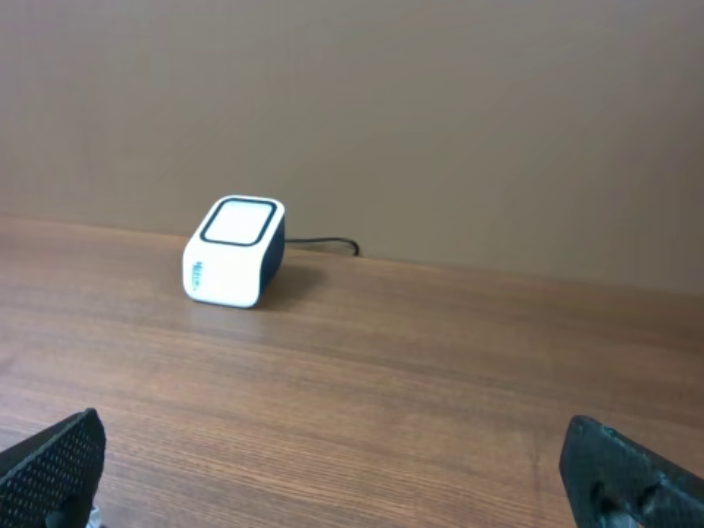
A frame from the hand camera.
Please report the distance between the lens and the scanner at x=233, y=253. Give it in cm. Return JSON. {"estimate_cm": 49.2}
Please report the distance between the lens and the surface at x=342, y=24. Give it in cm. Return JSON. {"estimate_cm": 53.2}
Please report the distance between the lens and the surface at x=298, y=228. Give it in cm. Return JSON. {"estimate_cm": 64.9}
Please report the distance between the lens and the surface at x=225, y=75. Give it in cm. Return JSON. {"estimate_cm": 58.1}
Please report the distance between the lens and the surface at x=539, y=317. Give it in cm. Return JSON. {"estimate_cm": 51.5}
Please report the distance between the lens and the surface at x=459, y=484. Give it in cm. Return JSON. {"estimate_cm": 31.3}
